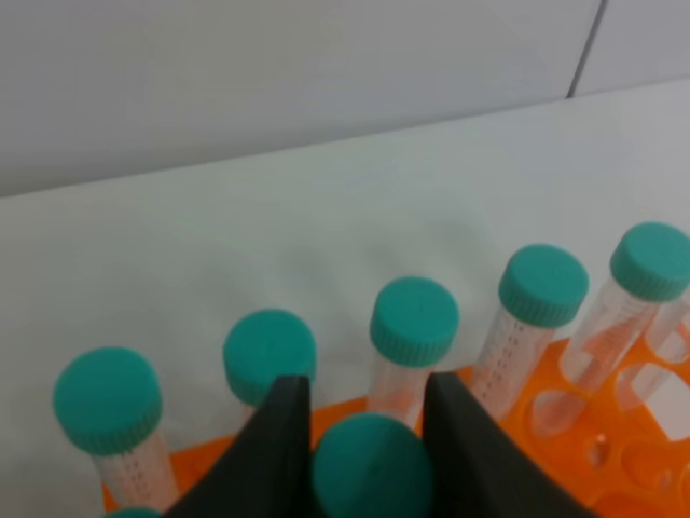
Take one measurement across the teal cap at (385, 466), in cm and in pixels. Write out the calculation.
Physical span: about 1.9 cm
Opposite edges: (313, 466), (430, 466)
Apparent span = 430 - 313 = 117 px
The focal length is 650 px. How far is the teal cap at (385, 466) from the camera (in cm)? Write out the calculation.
Depth = focal length * physical span / apparent span = 650 * 1.9 / 117 = 10.6 cm
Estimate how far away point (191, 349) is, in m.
0.266
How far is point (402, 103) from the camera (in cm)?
36.4
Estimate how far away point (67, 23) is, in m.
0.276
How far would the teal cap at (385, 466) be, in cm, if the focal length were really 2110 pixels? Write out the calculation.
Depth = focal length * physical span / apparent span = 2110 * 1.9 / 117 = 34.3 cm
